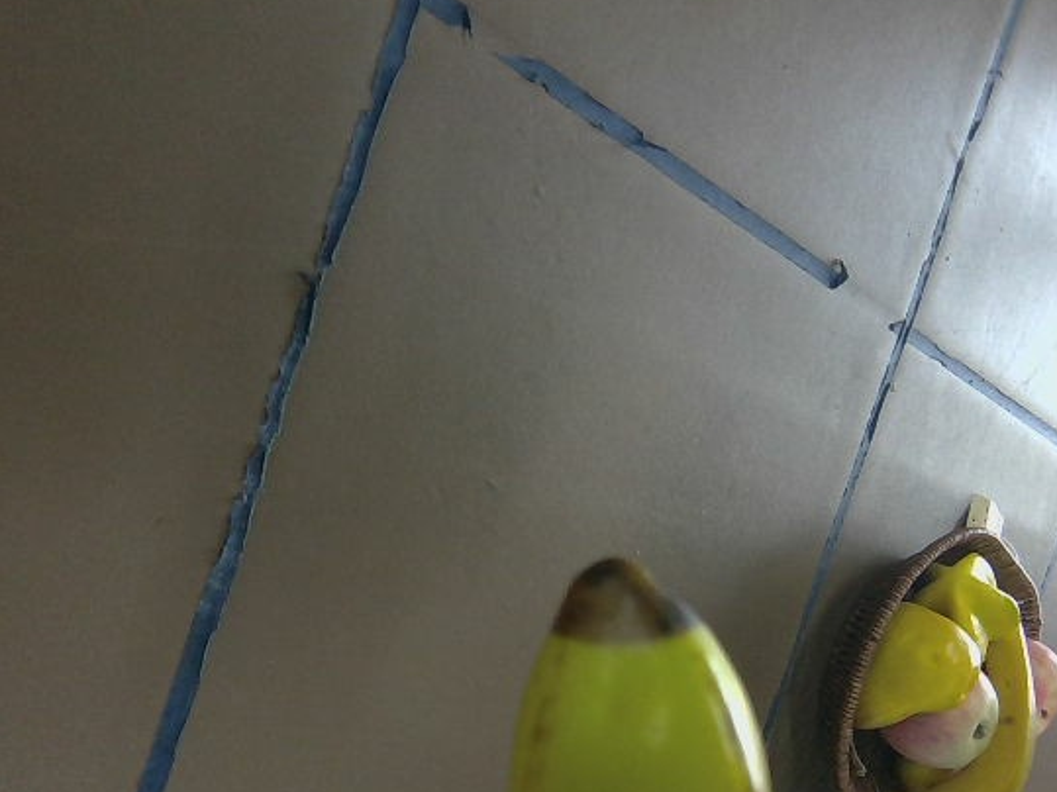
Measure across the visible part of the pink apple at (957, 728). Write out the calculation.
Actual size ~ 7.1 cm
Edges: (906, 757), (996, 706)
Apparent size = sqrt((996 - 906)**2 + (757 - 706)**2) = 103 px
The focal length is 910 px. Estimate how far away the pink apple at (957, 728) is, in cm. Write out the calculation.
Distance = focal length * actual size / apparent size = 910 * 7.1 / 103 = 62.7 cm
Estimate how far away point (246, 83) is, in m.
0.291
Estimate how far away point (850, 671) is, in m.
0.585
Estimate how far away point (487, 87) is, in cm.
34.9
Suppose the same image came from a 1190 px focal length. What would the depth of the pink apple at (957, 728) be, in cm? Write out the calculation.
Distance = focal length * actual size / apparent size = 1190 * 7.1 / 103 = 82.0 cm
